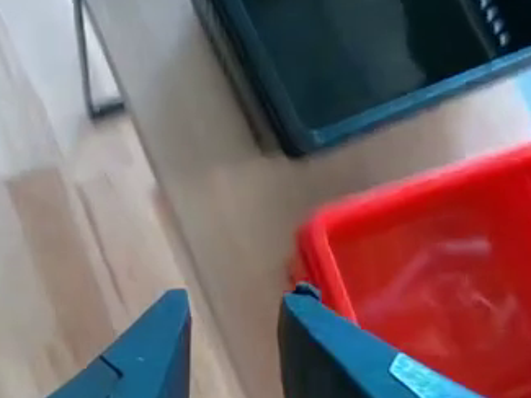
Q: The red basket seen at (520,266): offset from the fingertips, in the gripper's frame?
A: 5.7 in to the right, 2.0 in down, 5.0 in forward.
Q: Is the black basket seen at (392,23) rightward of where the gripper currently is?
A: Yes.
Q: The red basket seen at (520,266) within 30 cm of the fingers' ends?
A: Yes.
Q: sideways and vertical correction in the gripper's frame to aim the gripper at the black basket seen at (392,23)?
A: 3.6 in to the right, 2.2 in up.
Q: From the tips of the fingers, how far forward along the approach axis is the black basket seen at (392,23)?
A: Approx. 7.3 in.
